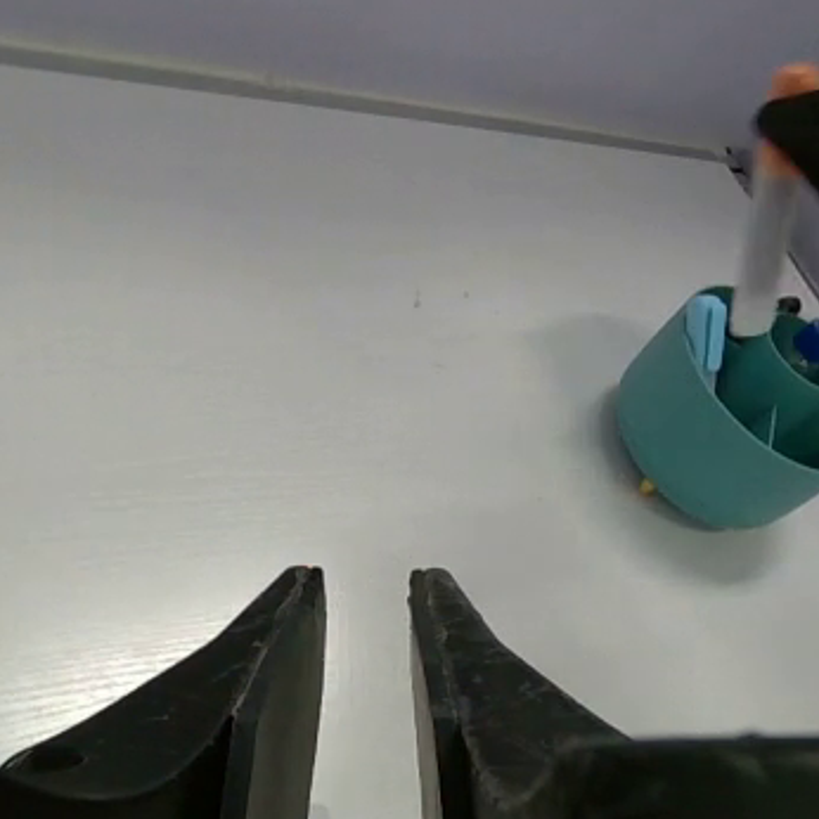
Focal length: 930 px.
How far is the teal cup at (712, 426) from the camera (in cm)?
54.7
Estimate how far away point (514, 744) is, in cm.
7.7
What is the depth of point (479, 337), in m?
0.622
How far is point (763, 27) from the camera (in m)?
0.835
